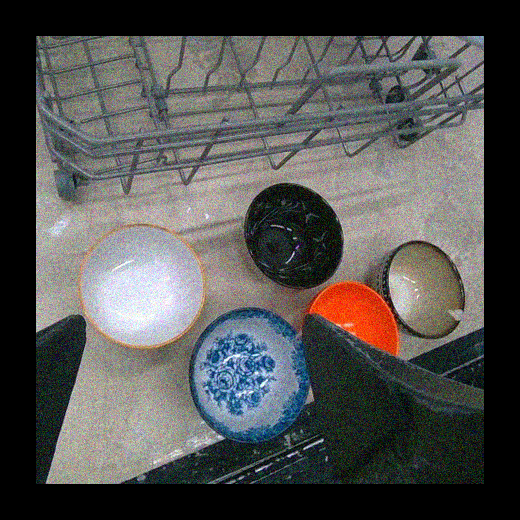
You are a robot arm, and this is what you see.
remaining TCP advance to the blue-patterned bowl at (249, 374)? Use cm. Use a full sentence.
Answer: Only counting the approach direction, the blue-patterned bowl at (249, 374) is forward of the fingertip plane by 8.8cm.
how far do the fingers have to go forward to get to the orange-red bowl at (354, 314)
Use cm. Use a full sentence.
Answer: The approach depth from the fingertips to the orange-red bowl at (354, 314) is about 14.7cm.
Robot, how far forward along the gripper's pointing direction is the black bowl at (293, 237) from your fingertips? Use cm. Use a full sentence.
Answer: Measured along the approach axis, the fingertips are short of the black bowl at (293, 237) by 22.3cm.
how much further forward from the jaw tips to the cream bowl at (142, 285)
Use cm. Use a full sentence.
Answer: Counting only the direction the gripper points, the cream bowl at (142, 285) is ahead of the jaw tips by 14.5cm.
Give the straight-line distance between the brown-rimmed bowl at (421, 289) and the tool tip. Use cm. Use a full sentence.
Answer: The separation between the fingertips and the brown-rimmed bowl at (421, 289) measures 40.9cm.
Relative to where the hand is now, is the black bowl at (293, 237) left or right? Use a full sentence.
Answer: To grasp the black bowl at (293, 237), the jaws have to slide right.
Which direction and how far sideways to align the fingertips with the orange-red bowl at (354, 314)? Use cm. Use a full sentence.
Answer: The horizontal offset in the image from the tool tip to the orange-red bowl at (354, 314) is 16.6cm right.
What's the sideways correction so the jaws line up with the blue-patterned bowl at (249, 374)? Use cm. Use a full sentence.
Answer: The lateral offset of the blue-patterned bowl at (249, 374) from the gripper fingertips is 4.7cm right.
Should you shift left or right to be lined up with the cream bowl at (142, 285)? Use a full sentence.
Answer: Measured against the claw, the cream bowl at (142, 285) lies left.
